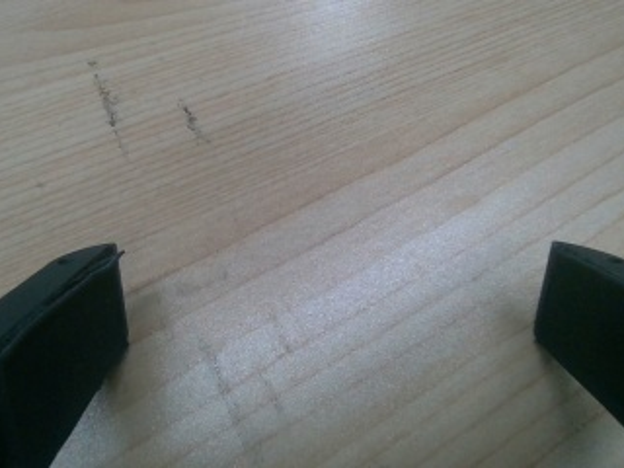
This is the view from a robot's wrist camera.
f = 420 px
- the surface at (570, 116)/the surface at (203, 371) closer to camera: the surface at (203, 371)
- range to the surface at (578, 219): 11 centimetres
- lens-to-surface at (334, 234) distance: 11 centimetres
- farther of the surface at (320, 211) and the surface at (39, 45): the surface at (39, 45)
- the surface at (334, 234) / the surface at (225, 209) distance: 3 centimetres
